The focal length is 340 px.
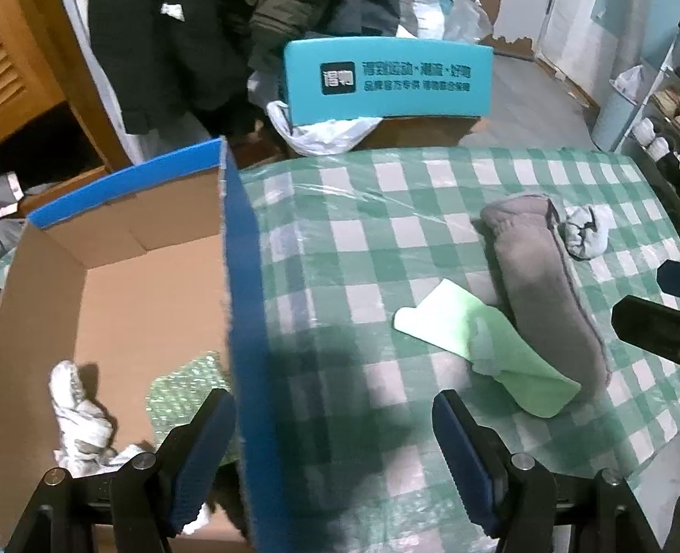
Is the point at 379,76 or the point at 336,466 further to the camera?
the point at 379,76

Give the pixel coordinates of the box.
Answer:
[247,352]

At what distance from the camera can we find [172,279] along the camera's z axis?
0.984ft

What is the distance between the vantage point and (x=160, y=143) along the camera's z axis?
0.618 metres

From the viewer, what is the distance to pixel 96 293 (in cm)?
29.8

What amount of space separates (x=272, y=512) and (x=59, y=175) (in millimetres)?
1054

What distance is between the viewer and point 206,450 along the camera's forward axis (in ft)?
0.262

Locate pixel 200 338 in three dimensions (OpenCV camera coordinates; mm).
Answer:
(-122, 53, 272)

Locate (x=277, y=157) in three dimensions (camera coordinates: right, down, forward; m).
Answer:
(-0.134, -0.264, 0.697)

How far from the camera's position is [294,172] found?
0.342m

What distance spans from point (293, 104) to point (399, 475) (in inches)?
19.04

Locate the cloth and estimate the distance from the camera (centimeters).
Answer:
(493, 346), 26.0 centimeters

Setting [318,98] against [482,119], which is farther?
[482,119]

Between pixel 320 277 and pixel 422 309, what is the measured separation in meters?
0.092

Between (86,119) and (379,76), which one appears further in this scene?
(86,119)

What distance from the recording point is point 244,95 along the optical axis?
74.1 cm

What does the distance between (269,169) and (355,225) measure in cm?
11.5

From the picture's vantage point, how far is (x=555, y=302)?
26.0cm

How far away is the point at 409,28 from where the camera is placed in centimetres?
43.7

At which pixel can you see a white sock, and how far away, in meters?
[76, 401], 0.211 meters

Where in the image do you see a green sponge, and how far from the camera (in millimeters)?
(186, 395), 229 millimeters
